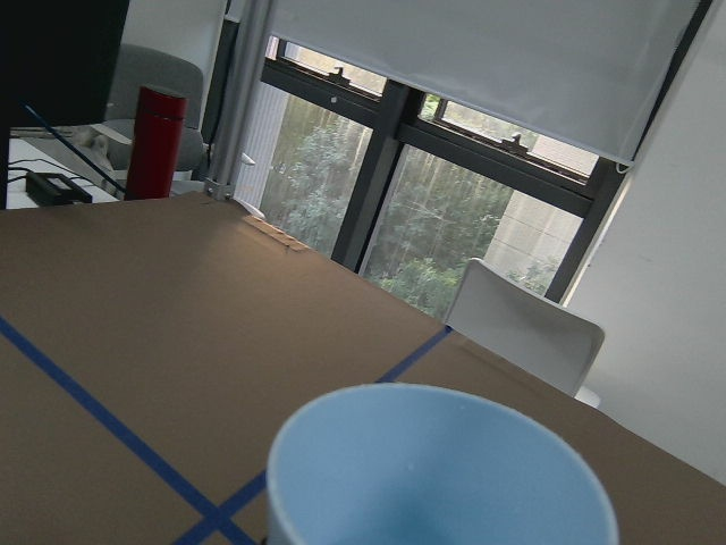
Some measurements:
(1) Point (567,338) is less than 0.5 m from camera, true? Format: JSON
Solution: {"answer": false}
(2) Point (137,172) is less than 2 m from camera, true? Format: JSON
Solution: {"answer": true}
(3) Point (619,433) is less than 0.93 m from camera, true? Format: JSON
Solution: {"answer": true}
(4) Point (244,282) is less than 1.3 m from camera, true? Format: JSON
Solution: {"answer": true}
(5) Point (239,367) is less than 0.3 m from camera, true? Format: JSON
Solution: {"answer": false}
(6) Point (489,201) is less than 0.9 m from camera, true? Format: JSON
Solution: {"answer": false}
